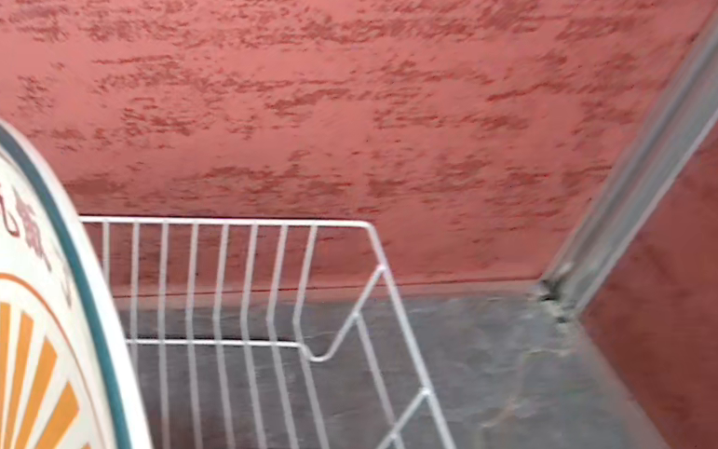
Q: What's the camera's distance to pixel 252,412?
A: Roughly 53.3 cm.
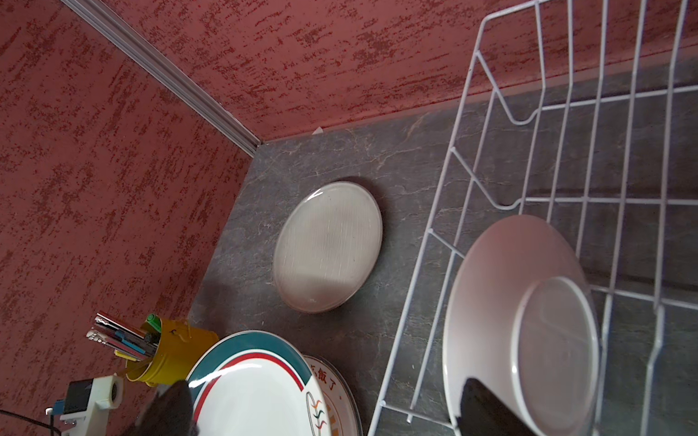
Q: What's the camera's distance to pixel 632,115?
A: Roughly 34.7 cm.
